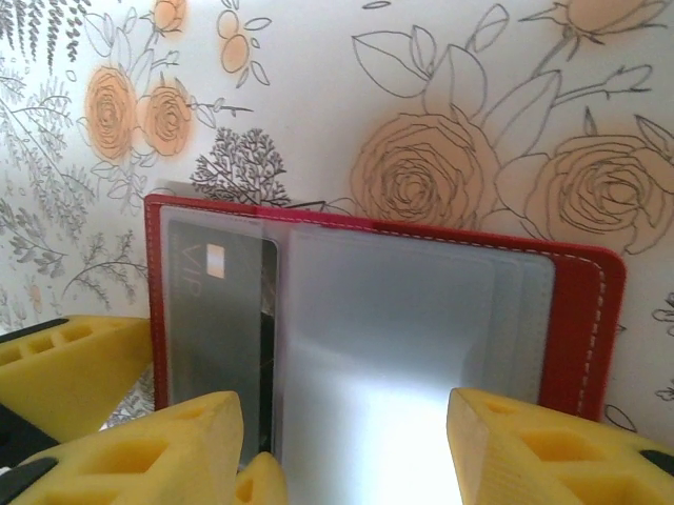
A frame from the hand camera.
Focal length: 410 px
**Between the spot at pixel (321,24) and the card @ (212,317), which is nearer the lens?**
It looks like the spot at pixel (321,24) is nearer.

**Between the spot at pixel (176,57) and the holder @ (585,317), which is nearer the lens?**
It looks like the holder @ (585,317) is nearer.

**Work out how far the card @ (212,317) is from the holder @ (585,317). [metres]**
Around 0.115m, point to point.

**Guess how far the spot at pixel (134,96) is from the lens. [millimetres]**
I'd say 167mm.

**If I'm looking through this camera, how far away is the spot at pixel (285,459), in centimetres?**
Somewhere near 13.7cm.

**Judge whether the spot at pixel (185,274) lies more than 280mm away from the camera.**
No.

